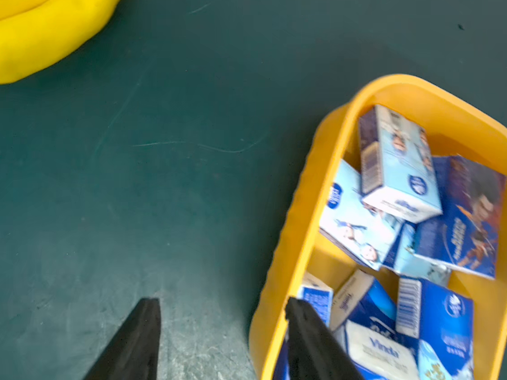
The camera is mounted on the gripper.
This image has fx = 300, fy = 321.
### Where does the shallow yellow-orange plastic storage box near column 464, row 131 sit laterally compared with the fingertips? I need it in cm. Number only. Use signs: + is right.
18.7

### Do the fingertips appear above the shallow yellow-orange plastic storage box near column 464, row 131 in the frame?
no

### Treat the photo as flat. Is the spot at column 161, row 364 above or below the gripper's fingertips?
below

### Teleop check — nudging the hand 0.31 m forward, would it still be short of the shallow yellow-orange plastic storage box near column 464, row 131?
no

